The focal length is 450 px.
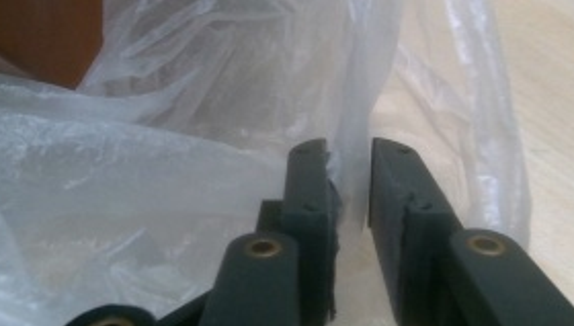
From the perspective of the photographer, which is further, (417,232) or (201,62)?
(201,62)

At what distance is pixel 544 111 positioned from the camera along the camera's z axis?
14.2cm

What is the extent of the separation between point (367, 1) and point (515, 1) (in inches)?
2.39

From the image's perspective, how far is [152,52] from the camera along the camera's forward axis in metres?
0.14

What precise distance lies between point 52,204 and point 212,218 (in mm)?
48

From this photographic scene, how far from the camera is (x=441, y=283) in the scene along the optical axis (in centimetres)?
7.4

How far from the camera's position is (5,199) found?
135 mm

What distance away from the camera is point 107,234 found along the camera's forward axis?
0.13 meters

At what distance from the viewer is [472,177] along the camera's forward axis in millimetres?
130

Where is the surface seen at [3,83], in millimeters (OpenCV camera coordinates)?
(-86, -24, 138)

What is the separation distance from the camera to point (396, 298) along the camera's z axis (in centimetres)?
8.0

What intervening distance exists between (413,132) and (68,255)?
0.357 feet

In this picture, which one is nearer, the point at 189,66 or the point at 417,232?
the point at 417,232

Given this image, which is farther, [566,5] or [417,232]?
[566,5]

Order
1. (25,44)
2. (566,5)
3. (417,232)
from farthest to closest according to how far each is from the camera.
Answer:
(566,5) → (25,44) → (417,232)

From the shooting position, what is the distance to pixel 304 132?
135mm

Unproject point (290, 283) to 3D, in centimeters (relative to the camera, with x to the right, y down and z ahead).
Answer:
(0.1, 1.7, 6.2)

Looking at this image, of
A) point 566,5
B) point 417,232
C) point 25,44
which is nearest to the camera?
point 417,232

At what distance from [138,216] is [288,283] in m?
0.08

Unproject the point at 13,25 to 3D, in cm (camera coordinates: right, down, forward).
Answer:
(-7.1, -3.6, 11.7)

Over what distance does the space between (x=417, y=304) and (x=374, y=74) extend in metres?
0.07

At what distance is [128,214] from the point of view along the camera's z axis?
0.13 m

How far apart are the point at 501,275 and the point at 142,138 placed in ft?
0.34
